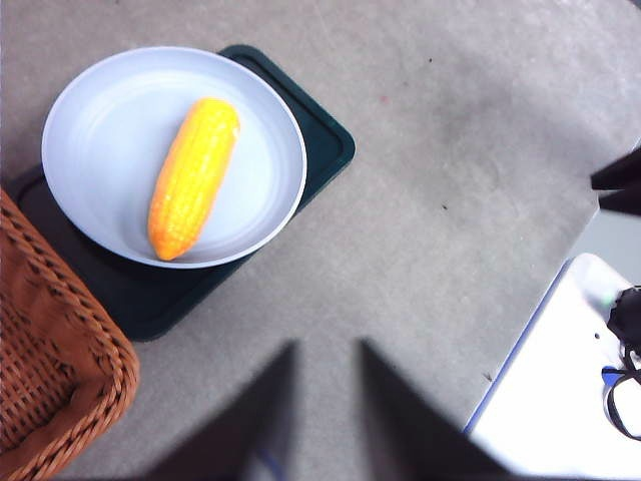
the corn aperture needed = 45 mm.
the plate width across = 205 mm.
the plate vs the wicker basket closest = The wicker basket.
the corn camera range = 356 mm.
